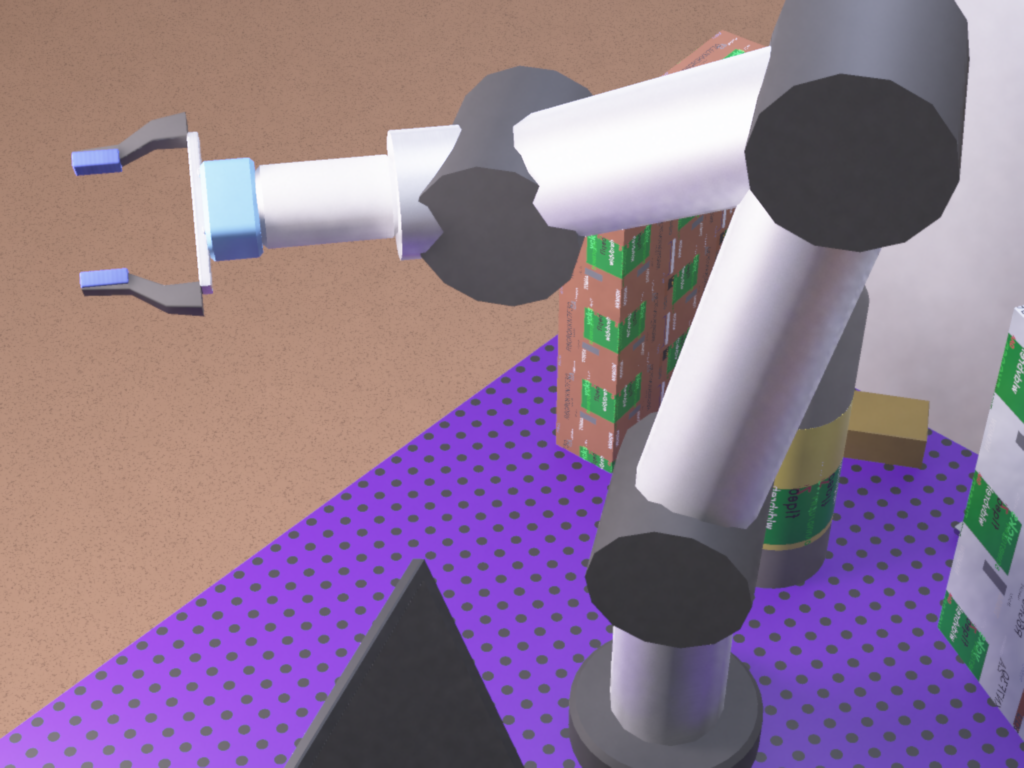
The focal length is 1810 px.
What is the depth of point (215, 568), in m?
2.297
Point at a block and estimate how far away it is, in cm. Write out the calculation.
Pixel: (887, 429)
Edge pixels: (883, 462), (892, 396)
Apparent size = sqrt((892 - 883)**2 + (462 - 396)**2) = 67 px
Real size ~ 5.2 cm
Distance from the camera = focal length * real size / apparent size = 1810 * 5.2 / 67 = 140.5 cm
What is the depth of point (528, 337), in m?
2.632
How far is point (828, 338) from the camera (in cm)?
90.9
